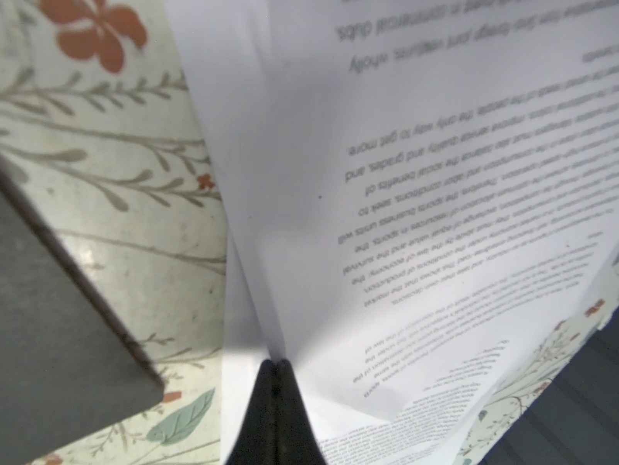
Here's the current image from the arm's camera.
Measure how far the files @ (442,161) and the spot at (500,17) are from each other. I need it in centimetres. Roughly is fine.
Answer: Approx. 4 centimetres
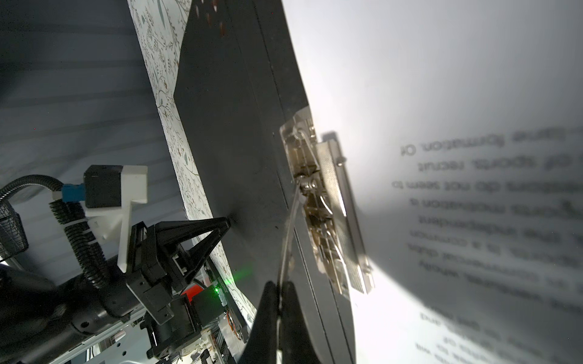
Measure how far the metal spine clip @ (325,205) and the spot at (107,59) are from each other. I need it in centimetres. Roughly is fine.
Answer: Approx. 57 centimetres
